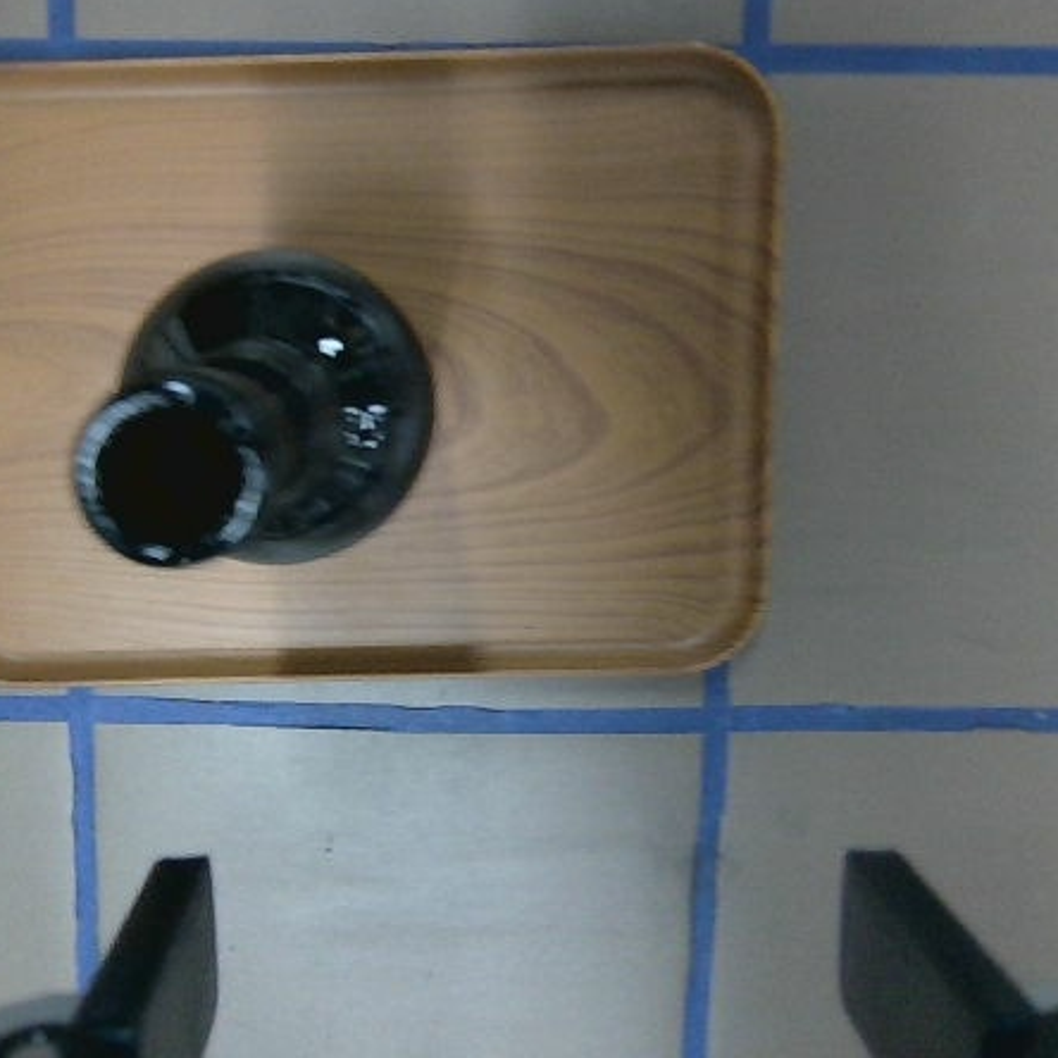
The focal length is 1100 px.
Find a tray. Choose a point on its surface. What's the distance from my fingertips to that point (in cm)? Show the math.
Where the fingertips would meet: pixel (520, 885), depth ≈ 16.0 cm
Tray: pixel (563, 210), depth ≈ 39.2 cm
Ahead = object depth - fingertip depth = 39.2 - 16.0 = 23.2 cm
Right of the fingertips ≈ 3.2 cm
Down from the fingertips ≈ -15.6 cm
Distance = sqrt(ahead^2 + right^2 + down^2) = sqrt(23.2^2 + 3.2^2 + (-15.6)^2) = 28.1 cm
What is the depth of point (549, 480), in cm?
40.6
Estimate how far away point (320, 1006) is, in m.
0.443
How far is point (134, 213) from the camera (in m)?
0.394
